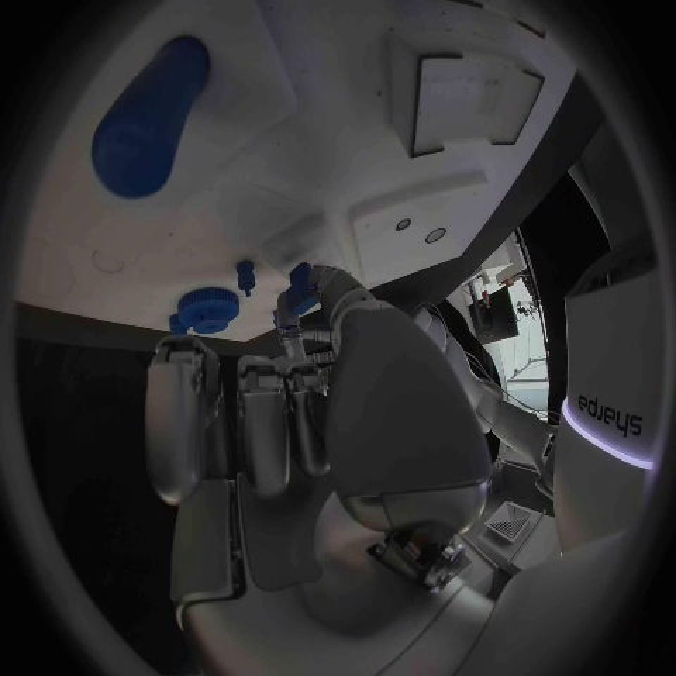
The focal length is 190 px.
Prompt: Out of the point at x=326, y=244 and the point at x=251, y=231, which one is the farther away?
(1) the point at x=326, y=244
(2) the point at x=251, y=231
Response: 1

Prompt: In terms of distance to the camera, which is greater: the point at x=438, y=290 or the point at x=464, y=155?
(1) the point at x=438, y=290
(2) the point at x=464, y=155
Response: 1

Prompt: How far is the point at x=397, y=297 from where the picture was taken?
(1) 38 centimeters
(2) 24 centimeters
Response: 1

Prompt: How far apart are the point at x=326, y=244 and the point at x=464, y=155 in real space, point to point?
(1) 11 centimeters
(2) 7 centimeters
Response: 1

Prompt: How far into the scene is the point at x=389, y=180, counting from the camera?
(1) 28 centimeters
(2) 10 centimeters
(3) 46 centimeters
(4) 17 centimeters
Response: 2

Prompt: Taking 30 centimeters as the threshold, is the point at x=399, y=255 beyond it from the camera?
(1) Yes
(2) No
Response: 2

